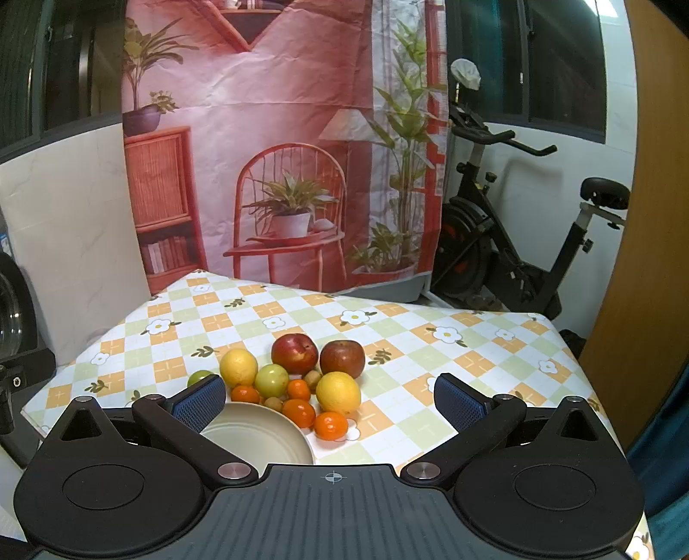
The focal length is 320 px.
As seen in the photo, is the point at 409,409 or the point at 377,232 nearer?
the point at 409,409

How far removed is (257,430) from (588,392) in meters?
0.525

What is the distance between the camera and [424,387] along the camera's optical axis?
44.3cm

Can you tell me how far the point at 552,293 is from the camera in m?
1.023

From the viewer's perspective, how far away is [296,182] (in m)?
1.030

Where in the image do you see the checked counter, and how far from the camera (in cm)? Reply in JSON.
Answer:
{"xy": [474, 345], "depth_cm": 52.9}

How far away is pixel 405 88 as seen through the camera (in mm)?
1026

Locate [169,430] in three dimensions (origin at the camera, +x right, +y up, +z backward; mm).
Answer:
(-40, -33, -69)

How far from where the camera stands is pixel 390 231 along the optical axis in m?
1.295

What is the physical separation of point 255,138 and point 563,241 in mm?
1320

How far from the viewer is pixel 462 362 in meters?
0.487

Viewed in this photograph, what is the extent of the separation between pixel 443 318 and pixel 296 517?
610 mm

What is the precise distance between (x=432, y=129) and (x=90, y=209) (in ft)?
4.667

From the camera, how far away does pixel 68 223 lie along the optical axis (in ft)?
3.046

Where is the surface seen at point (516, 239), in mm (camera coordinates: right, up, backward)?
(925, 305, -1380)

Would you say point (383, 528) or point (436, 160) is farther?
point (436, 160)

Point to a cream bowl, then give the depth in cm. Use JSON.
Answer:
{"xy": [259, 435], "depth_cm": 36.2}

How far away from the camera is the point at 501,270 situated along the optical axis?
124.5 centimetres

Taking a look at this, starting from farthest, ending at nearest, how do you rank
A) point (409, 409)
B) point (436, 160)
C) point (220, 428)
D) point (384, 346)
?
point (436, 160)
point (384, 346)
point (409, 409)
point (220, 428)

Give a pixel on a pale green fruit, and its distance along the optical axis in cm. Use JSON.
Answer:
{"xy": [271, 380], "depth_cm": 41.0}

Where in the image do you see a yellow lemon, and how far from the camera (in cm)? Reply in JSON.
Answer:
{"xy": [338, 392], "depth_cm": 37.7}
